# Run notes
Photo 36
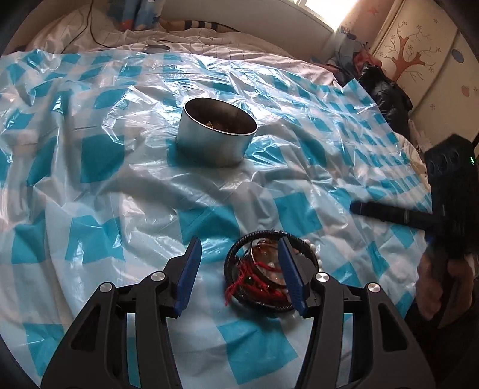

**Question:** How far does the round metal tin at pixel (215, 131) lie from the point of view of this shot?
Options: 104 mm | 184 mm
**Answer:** 184 mm

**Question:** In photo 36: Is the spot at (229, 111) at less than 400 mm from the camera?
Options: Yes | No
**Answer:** Yes

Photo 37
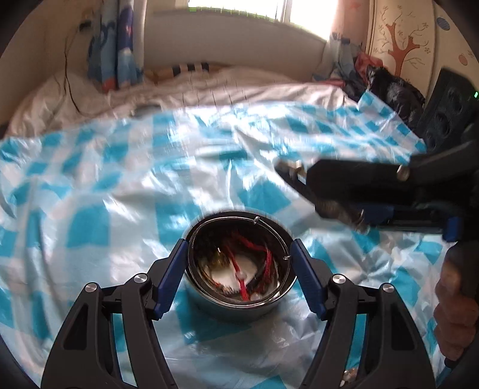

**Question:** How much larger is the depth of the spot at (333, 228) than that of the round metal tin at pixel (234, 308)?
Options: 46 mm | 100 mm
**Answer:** 100 mm

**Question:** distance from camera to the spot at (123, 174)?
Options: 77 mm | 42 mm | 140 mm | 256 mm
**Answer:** 256 mm

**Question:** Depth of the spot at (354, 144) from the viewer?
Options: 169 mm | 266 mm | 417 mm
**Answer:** 417 mm

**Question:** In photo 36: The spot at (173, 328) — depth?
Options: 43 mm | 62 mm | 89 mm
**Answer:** 89 mm

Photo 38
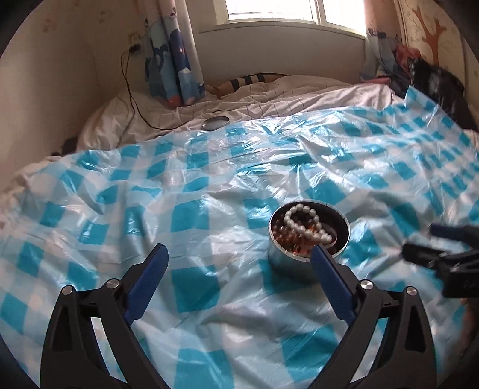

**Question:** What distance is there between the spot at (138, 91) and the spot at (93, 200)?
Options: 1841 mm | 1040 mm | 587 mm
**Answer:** 587 mm

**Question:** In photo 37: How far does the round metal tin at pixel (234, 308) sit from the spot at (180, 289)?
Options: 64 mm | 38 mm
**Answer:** 64 mm

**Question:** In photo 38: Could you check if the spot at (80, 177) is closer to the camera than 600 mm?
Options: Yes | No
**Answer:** Yes

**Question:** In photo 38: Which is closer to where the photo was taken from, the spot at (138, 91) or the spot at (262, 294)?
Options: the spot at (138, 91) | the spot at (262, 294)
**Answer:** the spot at (262, 294)

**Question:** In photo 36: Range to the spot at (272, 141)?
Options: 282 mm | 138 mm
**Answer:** 282 mm

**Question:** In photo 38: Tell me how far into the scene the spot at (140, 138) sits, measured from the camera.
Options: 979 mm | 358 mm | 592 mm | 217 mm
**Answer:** 592 mm

